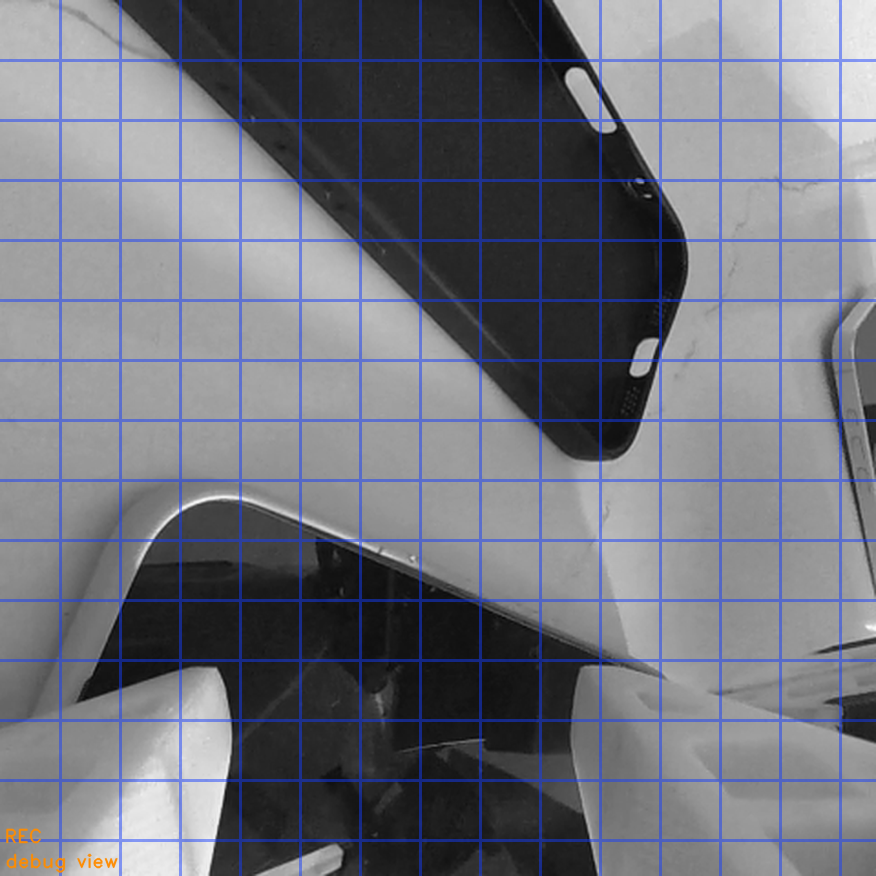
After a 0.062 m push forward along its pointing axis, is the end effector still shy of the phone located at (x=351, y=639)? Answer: No
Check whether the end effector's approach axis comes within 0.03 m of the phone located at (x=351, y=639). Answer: Yes
